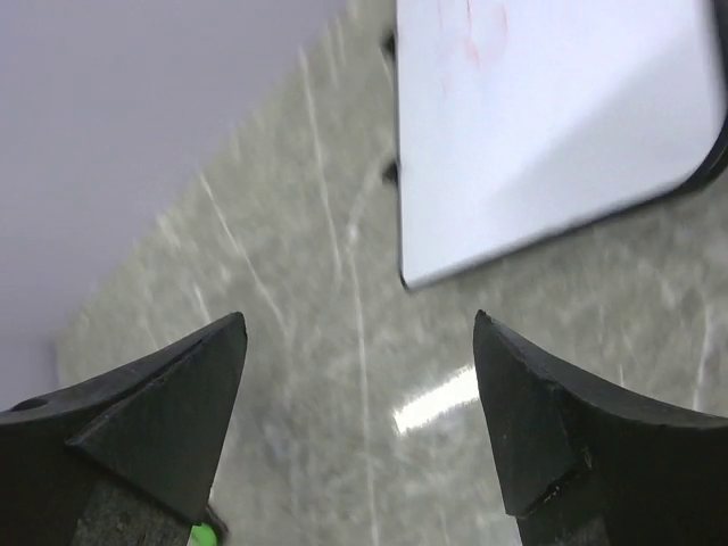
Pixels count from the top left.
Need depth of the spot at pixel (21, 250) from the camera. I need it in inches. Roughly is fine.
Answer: 27 inches.
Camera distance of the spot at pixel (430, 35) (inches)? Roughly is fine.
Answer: 15 inches.
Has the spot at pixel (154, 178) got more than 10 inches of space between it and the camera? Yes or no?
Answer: Yes.
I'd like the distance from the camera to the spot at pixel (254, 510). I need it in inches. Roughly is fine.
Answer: 20 inches.
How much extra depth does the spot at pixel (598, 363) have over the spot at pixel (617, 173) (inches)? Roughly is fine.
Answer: 6 inches.
